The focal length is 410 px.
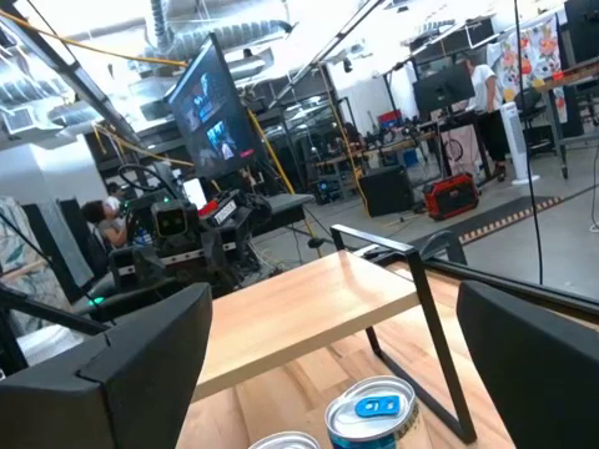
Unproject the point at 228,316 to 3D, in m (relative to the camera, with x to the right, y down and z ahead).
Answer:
(-0.071, 0.093, 0.409)

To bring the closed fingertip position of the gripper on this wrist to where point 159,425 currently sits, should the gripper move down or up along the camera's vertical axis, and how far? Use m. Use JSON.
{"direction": "down", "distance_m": 0.020}

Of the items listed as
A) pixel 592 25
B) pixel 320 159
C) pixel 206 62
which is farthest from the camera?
pixel 320 159

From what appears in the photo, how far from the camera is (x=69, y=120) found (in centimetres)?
437.9

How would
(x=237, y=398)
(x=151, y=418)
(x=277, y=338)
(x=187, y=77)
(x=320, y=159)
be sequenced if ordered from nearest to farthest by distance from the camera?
(x=151, y=418)
(x=277, y=338)
(x=237, y=398)
(x=187, y=77)
(x=320, y=159)

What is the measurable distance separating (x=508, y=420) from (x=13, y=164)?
5.400 m

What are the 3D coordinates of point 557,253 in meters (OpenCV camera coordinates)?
(1.544, 0.176, 2.388)

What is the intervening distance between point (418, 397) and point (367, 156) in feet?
14.392

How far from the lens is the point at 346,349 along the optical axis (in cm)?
55.9

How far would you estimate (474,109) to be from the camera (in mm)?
4161

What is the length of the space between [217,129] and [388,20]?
169.00 inches

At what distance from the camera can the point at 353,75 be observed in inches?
190.25

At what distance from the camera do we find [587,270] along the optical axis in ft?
6.876

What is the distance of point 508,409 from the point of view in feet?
0.280

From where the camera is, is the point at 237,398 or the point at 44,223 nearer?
the point at 237,398

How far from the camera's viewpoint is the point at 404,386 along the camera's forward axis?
0.742 feet

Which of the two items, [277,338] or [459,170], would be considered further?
[459,170]

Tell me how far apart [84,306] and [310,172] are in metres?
3.982

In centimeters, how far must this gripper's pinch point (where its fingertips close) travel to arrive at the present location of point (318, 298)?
26.9

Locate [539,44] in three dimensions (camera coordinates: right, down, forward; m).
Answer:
(2.571, -1.929, 4.266)

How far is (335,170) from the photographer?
4964mm

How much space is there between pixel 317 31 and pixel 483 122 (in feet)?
6.978

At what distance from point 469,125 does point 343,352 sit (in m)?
4.180

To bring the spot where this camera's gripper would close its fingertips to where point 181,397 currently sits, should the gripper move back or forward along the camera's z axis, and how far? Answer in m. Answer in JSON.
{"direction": "back", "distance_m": 0.022}

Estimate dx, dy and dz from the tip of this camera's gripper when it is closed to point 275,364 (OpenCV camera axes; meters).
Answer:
(-0.029, 0.086, 0.192)

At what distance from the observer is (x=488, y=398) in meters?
0.373

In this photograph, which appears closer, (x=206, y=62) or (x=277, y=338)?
(x=277, y=338)
